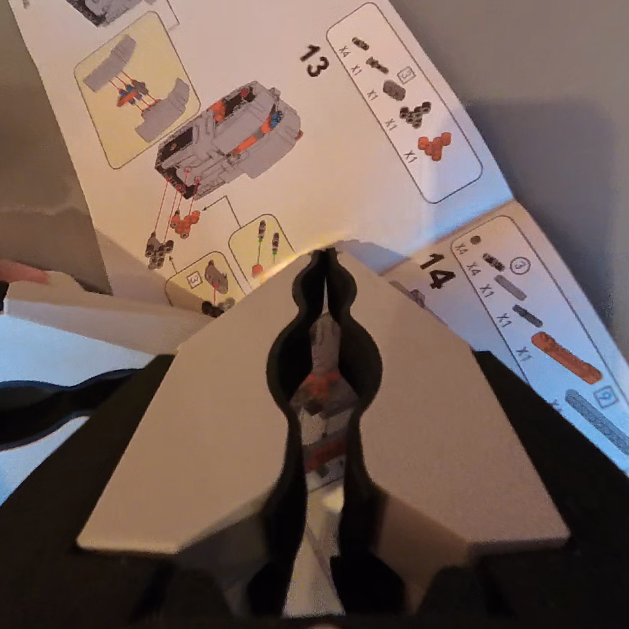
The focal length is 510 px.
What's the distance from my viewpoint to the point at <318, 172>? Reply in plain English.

0.162m or so.

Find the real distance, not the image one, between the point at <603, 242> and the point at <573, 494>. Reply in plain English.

Roughly 0.093m in a straight line.

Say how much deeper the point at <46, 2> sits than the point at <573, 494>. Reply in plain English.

Approximately 0.141m.

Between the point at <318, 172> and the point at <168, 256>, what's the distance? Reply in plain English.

I'd say 0.060m.

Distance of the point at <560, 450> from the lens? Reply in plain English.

About 0.076m from the camera.

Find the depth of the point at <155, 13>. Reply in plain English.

Approximately 0.191m.

